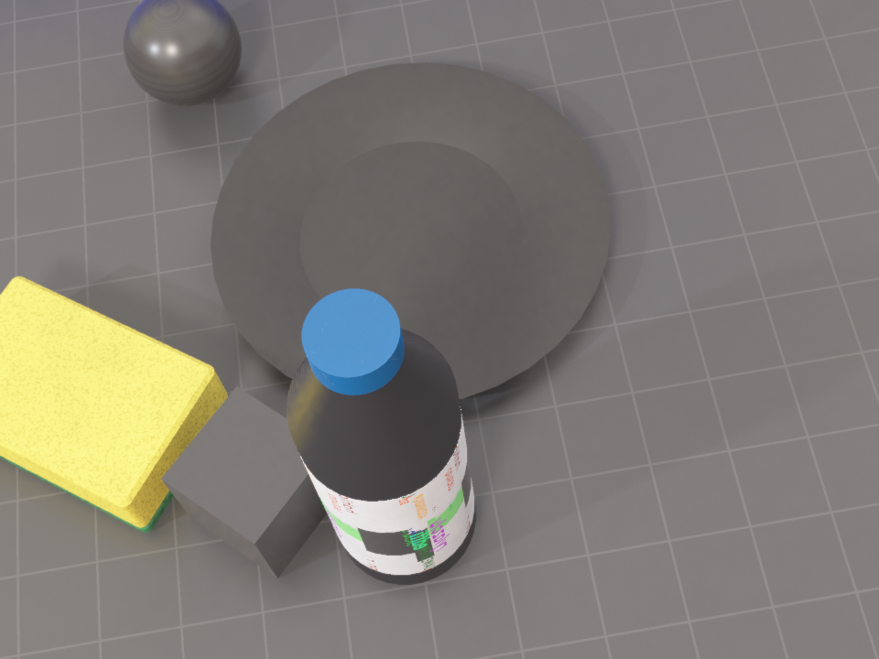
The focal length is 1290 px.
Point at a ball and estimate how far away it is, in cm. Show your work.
Position in the image: (182, 49)
Endpoints: (124, 53), (241, 53)
Apparent span = 241 − 124 = 117 px
Physical span ≈ 5.5 cm
Depth = focal length × physical span / apparent span = 1290 × 5.5 / 117 = 60.6 cm
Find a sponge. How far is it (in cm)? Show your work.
Position in the image: (96, 403)
Endpoints: (44, 479), (124, 325)
Apparent span = √((124 − 44)² + (479 − 325)²) = 174 px
Physical span ≈ 7.3 cm
Depth = focal length × physical span / apparent span = 1290 × 7.3 / 174 = 54.1 cm
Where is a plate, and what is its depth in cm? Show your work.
Position in the image: (416, 217)
Endpoints: (217, 202), (607, 249)
Apparent span = √((607 − 217)² + (249 − 202)²) = 393 px
Physical span ≈ 18.3 cm
Depth = focal length × physical span / apparent span = 1290 × 18.3 / 393 = 60.1 cm
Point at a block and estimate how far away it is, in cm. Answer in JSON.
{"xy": [248, 483], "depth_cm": 50.3}
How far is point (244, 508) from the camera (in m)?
0.498
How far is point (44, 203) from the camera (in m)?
0.628
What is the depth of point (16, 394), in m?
0.541
